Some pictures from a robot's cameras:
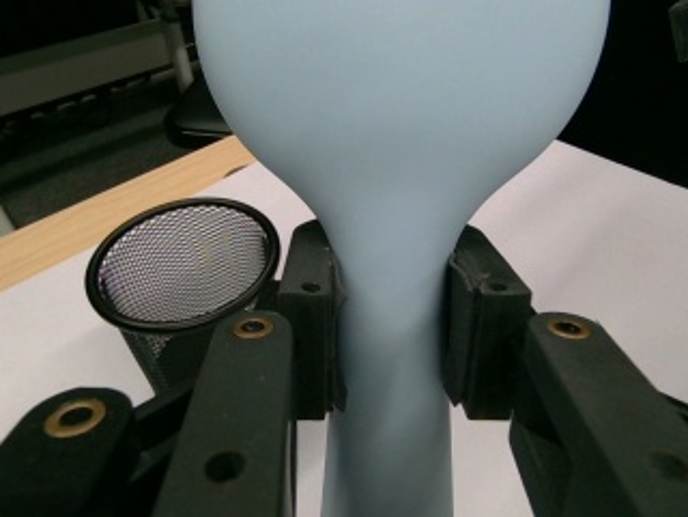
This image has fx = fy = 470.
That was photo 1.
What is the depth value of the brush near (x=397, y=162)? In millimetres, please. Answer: 80 mm
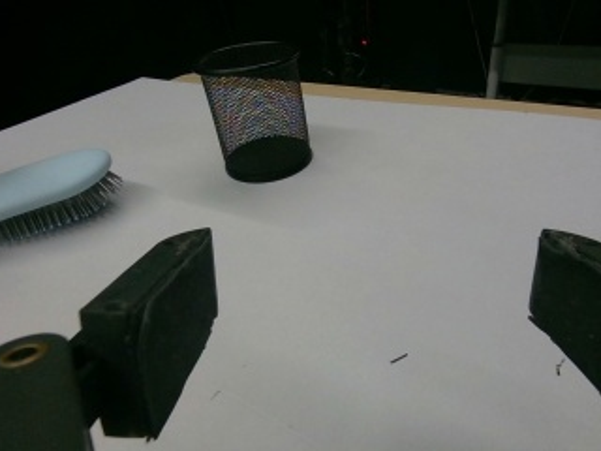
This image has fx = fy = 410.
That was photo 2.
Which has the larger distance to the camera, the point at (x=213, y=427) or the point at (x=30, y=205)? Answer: the point at (x=30, y=205)
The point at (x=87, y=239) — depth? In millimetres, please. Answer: 331 mm
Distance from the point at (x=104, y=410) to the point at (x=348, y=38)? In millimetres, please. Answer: 1979 mm
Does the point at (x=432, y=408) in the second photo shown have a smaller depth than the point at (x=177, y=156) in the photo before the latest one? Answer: yep
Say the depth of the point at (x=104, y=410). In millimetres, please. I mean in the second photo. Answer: 68 mm
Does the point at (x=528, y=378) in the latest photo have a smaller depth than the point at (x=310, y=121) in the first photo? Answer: nope
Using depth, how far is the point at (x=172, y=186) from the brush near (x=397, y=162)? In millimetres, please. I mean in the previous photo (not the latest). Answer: 433 mm
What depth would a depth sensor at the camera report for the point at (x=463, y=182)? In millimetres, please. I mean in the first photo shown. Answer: 83 mm
